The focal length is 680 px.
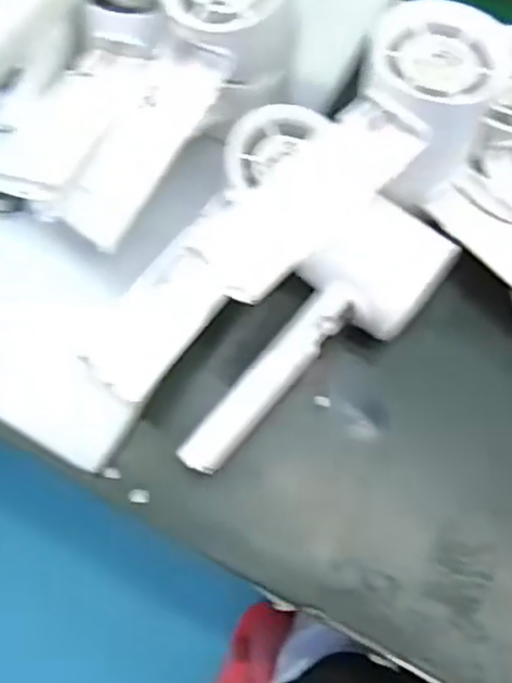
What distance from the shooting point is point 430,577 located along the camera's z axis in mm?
320

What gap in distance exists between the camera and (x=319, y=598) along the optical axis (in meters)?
0.317

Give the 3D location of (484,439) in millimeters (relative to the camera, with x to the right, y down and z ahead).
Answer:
(114, 48, 347)

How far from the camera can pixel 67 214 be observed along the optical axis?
0.306 metres

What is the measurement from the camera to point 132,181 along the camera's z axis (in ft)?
0.988

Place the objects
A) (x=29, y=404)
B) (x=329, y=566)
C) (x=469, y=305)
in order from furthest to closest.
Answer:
(x=29, y=404)
(x=469, y=305)
(x=329, y=566)

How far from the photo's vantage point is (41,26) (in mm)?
315

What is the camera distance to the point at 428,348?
0.353 metres

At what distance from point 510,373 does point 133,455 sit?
0.192 metres

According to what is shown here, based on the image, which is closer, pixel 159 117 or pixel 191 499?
pixel 159 117

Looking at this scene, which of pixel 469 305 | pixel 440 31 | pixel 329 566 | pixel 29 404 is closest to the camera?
pixel 440 31

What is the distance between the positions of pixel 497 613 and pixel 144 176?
24.9cm

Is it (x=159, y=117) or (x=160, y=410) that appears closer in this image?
(x=159, y=117)

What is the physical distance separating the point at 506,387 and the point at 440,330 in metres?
0.043

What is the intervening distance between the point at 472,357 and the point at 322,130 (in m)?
0.138

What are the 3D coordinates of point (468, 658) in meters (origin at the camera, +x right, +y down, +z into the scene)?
(0.092, 0.136, 0.311)

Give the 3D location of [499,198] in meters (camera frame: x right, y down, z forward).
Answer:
(0.121, -0.071, 0.335)

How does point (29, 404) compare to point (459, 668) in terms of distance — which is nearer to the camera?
point (459, 668)

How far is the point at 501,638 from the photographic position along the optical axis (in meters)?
0.312

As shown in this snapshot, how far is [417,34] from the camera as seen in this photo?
28.9 cm

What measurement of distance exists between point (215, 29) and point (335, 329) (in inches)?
5.97

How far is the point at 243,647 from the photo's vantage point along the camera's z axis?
0.954m

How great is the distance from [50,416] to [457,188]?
1.626 feet
